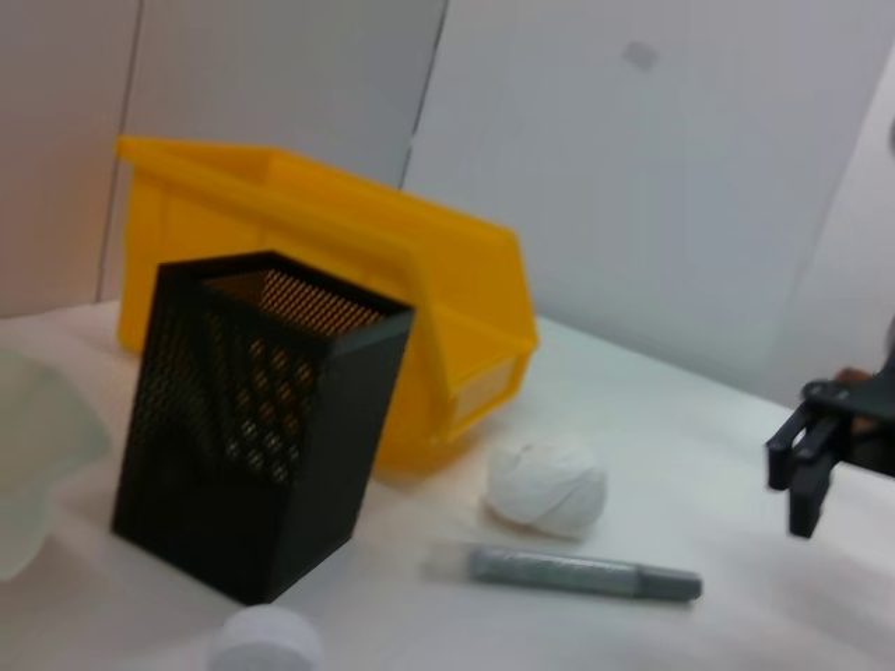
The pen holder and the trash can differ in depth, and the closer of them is the pen holder.
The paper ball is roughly 0.058 m across.
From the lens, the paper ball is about 0.400 m away.
